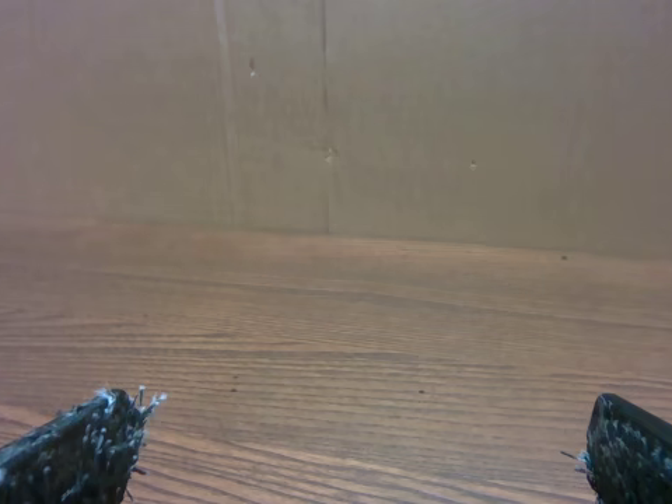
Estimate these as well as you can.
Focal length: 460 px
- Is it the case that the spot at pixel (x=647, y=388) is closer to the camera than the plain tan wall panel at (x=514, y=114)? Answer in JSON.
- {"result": true}
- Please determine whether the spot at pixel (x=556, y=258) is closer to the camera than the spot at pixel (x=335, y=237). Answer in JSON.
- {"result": true}
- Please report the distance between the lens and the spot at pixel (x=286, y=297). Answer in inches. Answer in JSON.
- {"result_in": 19.9}
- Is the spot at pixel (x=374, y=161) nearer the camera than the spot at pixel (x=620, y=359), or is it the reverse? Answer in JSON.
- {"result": "spot at pixel (x=620, y=359)"}
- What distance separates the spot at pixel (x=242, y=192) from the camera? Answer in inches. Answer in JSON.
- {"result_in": 26.5}
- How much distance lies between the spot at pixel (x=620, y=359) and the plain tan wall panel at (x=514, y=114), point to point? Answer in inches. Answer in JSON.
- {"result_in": 12.1}
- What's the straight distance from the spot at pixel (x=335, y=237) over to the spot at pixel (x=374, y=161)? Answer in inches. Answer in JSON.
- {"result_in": 4.8}
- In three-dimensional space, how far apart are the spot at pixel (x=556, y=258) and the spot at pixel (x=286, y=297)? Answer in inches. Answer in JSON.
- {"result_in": 13.6}
